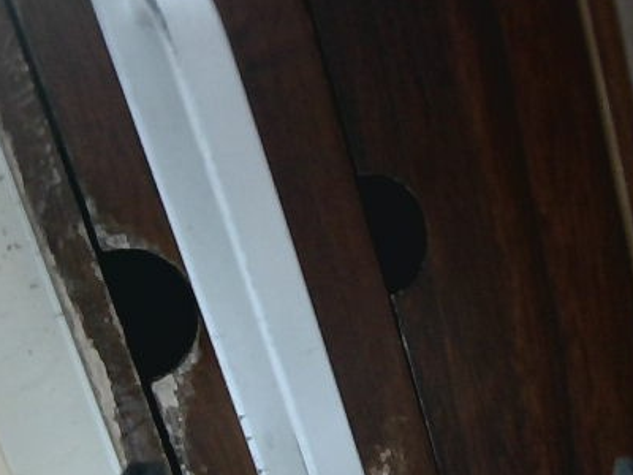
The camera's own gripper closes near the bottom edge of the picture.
### Identify whether the handle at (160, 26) is left or right of the gripper in the image. Reply in plain English.
Relative to my fingers, the handle is on my left.

### would 7.2 cm of forward travel leave the gripper short of the handle
Answer yes or no.
No.

